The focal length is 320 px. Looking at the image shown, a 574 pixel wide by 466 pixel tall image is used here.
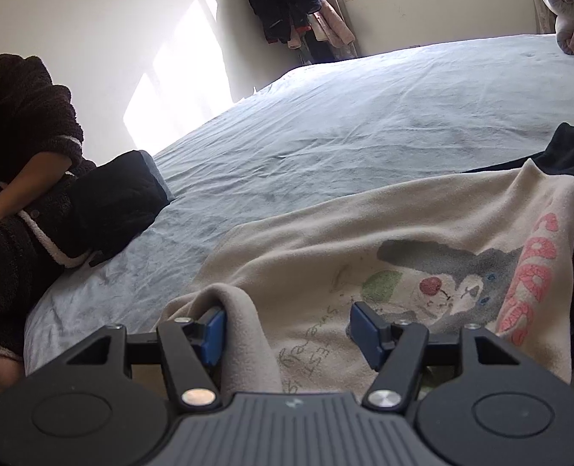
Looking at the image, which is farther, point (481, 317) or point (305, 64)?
point (305, 64)

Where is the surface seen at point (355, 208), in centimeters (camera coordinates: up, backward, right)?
(2.1, -27.3, 6.0)

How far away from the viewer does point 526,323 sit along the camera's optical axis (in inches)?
3.89

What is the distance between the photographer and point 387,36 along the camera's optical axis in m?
2.07

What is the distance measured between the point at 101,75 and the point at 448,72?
1776mm

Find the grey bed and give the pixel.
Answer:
(332, 117)

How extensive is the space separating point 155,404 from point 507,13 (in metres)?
2.54

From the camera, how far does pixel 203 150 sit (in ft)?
2.92

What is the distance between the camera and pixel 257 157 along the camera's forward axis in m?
0.59

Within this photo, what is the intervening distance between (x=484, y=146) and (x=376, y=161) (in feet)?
0.46

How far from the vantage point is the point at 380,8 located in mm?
1946

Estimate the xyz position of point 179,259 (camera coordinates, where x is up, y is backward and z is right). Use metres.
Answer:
(-0.033, -0.374, -0.132)

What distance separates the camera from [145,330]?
28.1cm

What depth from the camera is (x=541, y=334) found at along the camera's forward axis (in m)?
0.10

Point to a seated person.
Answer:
(4,160)

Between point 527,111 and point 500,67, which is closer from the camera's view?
point 527,111

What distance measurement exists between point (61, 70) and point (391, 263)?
193.2 cm

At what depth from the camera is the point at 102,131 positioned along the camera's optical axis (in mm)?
1532

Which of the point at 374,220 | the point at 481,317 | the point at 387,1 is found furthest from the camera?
the point at 387,1
